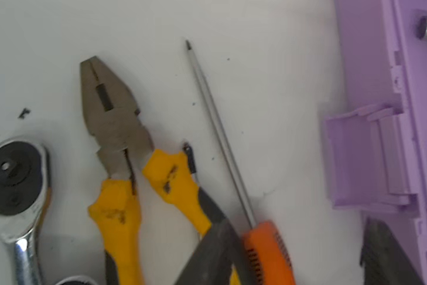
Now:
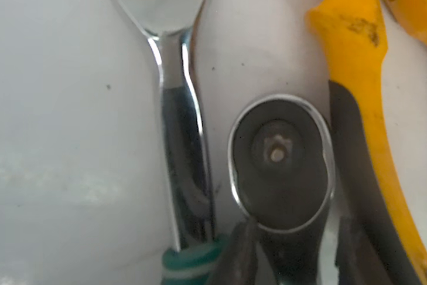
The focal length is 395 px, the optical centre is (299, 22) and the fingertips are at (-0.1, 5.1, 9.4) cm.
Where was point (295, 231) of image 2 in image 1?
out of view
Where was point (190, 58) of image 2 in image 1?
[34, 246]
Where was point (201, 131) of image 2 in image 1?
out of view
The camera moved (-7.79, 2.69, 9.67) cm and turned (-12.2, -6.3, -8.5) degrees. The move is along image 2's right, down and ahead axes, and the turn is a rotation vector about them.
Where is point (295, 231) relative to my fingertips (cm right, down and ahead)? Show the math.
In image 1: out of view, so can't triangulate
Estimated depth ≈ 9.4 cm
Right of the camera ≈ -0.1 cm
Down from the camera ≈ 4.7 cm
Offset = (right, down, depth) - fingertips = (-0.1, 4.7, 9.4) - (-0.1, 5.1, 9.4) = (0.0, -0.4, 0.0) cm
If I closed now, would that point be between the fingertips? yes
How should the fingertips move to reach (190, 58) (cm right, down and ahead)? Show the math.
In image 1: (34, 246)
Lens distortion: small
With the camera's turn undone = (34, 246) rotated by (12.2, 6.3, 8.5) degrees = (90, 104)
Parallax in x = 90 - 190 = -100 px
Pixels from centre = 90 - 299 = -209 px
Depth = (focal length × move right - pixels from centre × move ahead) / parallax = (395 × (-7.79) - (-209) × 9.67) / (-100) = (-3077.05 - (-2021.03)) / (-100) = -1056.02 / (-100) = 10.6 cm
Right of the camera = (x - centre x) × depth / focal length = (190 - 299) × 10.6 / 395 = -2.9 cm
Down from the camera = (y - centre y) × depth / focal length = (58 - 22) × 10.6 / 395 = 1.0 cm
Offset = (right, down, depth) - fingertips = (-2.9, 1.0, 10.6) - (-0.1, 5.1, 9.4) = (-2.8, -4.1, 1.2) cm
If I closed now, would that point be between the fingertips? no
